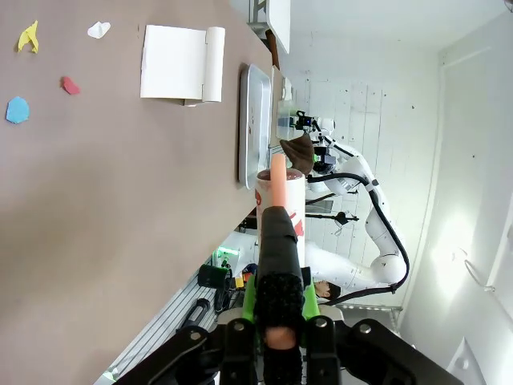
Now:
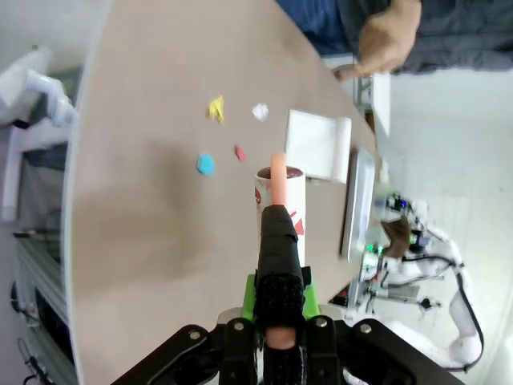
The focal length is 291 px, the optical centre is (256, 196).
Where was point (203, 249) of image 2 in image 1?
[37, 219]
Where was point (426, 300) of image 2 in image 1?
[341, 213]
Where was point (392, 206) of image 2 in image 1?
[296, 125]
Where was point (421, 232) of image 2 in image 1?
[326, 148]
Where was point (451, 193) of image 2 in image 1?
[359, 109]
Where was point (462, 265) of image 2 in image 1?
[375, 181]
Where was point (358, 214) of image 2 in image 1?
[256, 136]
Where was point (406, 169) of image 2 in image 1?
[311, 87]
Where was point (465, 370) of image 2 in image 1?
[392, 291]
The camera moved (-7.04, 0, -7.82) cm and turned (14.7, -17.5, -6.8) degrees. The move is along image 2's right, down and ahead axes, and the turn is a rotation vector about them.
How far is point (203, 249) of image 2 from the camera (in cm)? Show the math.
In image 1: (37, 219)
Lens distortion: too large to triangulate
Depth ≈ 33.0 cm
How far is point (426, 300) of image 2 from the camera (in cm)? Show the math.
In image 1: (341, 213)
Lens distortion: too large to triangulate
Depth ≈ 226.8 cm
